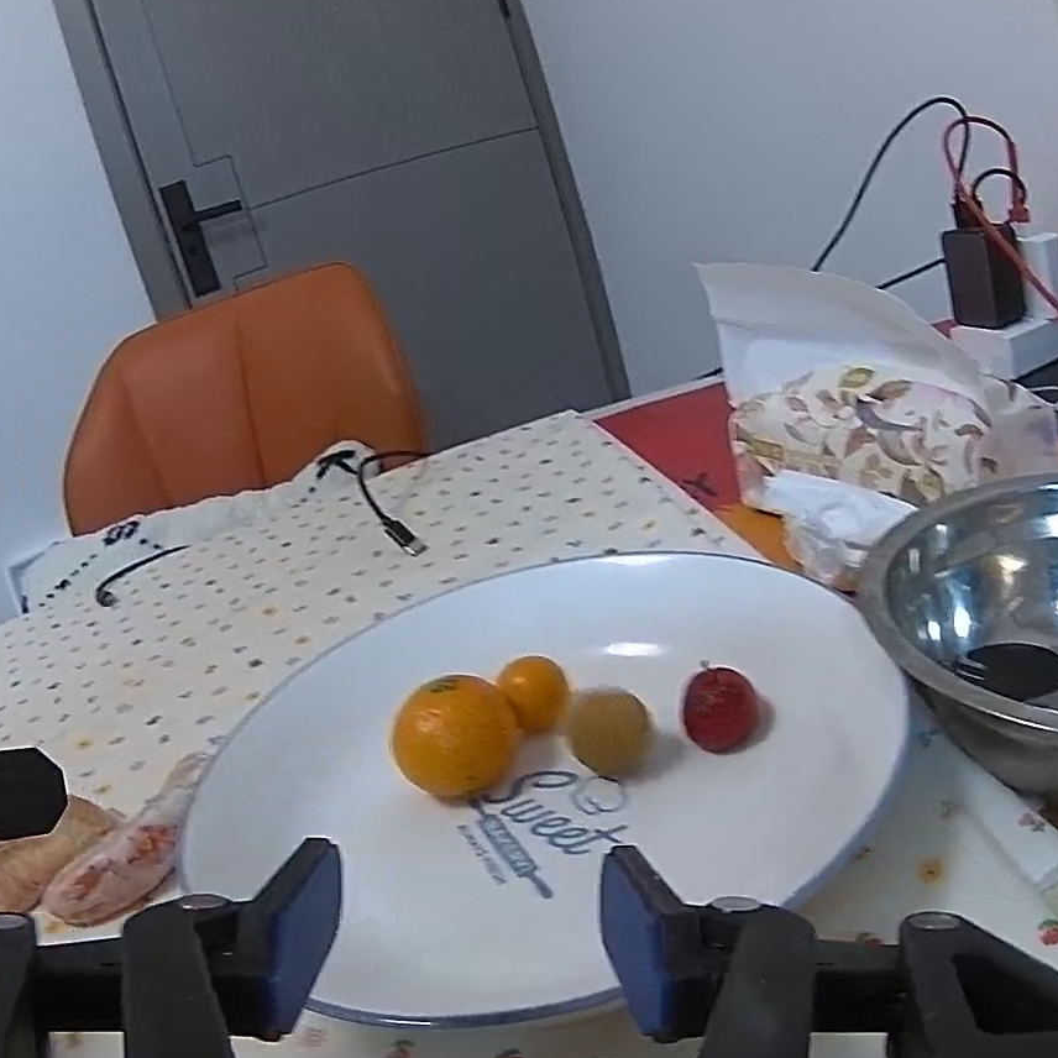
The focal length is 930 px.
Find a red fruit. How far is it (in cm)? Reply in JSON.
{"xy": [721, 707], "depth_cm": 26.3}
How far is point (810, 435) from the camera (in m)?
0.376
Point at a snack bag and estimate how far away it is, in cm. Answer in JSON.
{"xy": [862, 433], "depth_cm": 35.1}
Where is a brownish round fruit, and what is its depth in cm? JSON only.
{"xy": [611, 731], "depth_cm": 27.1}
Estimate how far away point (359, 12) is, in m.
1.511
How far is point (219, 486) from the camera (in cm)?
107.3
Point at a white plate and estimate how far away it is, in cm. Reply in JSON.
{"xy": [750, 617], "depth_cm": 28.7}
